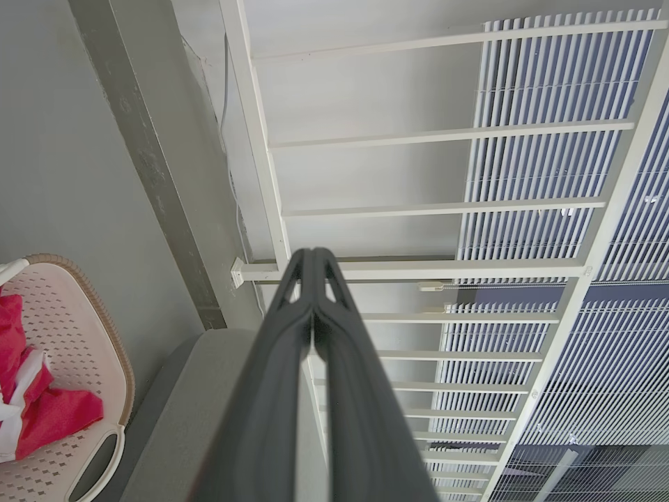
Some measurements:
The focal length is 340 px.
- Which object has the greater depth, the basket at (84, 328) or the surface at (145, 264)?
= surface at (145, 264)
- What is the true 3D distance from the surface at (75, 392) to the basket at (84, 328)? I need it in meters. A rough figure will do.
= 0.09
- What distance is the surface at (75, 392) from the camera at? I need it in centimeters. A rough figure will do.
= 44
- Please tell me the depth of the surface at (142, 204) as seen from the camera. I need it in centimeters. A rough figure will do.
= 71
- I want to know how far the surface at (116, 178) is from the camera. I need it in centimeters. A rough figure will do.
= 63
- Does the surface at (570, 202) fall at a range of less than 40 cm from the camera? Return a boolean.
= False
